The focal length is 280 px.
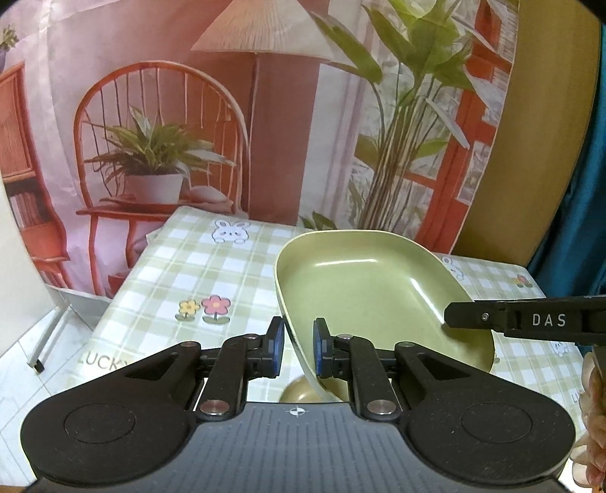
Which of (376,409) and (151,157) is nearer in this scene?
(376,409)

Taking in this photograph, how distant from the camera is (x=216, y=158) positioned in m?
0.546

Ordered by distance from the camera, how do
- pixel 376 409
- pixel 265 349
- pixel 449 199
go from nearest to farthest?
pixel 376 409, pixel 265 349, pixel 449 199

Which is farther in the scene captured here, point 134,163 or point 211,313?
point 134,163

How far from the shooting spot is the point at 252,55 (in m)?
0.396

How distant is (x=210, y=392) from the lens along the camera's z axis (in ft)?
0.216

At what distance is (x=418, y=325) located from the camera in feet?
0.620

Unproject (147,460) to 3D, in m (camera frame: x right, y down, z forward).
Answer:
(-0.029, 0.040, 0.038)

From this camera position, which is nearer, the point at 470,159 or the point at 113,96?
the point at 113,96

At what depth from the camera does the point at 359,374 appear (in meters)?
0.077

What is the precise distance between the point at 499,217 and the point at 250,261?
2.116 ft

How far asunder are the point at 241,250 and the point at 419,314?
0.382 metres

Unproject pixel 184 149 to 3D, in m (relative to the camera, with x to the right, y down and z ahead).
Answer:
(-0.234, -0.219, 0.524)

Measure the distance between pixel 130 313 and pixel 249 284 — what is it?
0.196 metres

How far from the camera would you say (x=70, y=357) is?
0.731 m

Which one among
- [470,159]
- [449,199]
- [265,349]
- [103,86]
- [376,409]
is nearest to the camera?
[376,409]

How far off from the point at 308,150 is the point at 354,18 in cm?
28.2

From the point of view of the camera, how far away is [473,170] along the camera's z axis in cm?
51.9

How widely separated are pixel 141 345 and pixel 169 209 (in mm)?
402

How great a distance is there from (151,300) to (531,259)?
3.190 feet

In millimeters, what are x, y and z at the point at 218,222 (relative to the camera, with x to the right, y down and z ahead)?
(-169, -71, 589)

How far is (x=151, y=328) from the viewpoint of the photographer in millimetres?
348

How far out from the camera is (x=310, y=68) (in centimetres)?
41.6
